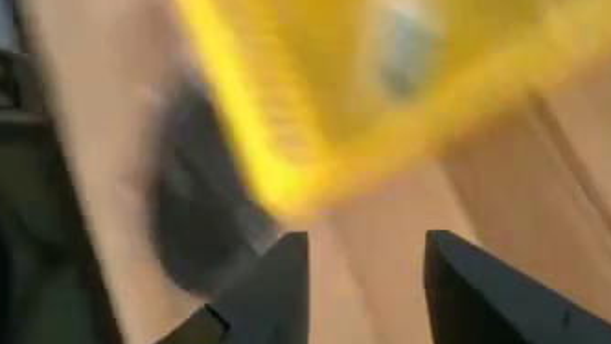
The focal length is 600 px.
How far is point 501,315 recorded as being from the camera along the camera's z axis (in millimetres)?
72

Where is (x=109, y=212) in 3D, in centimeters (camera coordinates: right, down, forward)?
(-9.6, 2.0, 29.5)

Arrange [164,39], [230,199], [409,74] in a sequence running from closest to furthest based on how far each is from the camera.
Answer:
[409,74] < [230,199] < [164,39]

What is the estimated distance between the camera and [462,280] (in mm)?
84

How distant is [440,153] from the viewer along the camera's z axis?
20.1 cm

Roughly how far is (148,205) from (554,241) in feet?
0.586

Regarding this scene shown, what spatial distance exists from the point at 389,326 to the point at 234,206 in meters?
0.080

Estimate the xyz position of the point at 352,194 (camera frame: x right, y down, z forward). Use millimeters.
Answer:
(17, 8, 220)

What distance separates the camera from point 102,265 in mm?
299

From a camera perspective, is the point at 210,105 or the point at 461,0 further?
the point at 210,105

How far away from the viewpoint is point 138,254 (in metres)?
0.284

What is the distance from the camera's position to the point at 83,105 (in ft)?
1.002

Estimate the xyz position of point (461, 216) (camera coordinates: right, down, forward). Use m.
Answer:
(0.052, 0.015, 0.198)

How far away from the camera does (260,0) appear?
0.213 meters

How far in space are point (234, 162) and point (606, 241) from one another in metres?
0.143

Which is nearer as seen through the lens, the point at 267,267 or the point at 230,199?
the point at 267,267

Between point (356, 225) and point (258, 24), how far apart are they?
8.0 centimetres

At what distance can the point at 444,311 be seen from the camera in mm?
92

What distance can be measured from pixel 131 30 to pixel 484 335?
0.818ft

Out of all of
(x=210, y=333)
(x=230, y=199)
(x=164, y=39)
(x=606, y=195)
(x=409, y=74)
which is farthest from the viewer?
(x=164, y=39)

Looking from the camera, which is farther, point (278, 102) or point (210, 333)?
point (278, 102)

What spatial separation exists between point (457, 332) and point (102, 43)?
25.9 cm

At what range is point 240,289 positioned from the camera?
79mm
